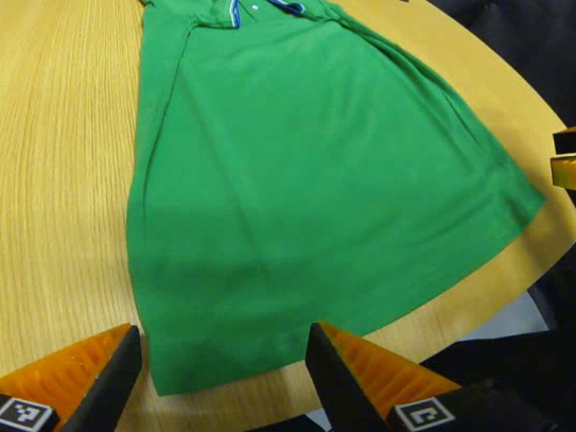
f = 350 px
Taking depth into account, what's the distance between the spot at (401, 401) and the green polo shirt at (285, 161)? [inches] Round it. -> 7 inches
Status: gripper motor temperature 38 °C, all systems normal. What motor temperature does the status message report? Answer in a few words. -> 38 °C
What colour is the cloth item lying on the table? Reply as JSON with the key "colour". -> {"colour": "green"}
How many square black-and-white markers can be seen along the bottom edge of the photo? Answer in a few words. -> Two markers
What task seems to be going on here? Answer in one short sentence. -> A shirt laid out on a table seems to be about to be folded.
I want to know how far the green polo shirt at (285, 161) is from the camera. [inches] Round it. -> 9 inches
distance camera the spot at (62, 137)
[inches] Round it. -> 7 inches
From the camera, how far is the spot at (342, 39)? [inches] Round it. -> 13 inches
